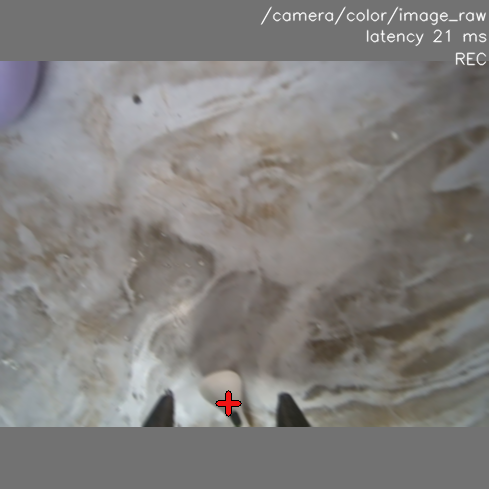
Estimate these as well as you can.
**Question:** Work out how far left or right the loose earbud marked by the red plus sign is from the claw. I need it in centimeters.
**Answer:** 0.2 cm to the right

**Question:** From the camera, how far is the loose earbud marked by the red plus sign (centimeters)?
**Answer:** ~11.1 cm

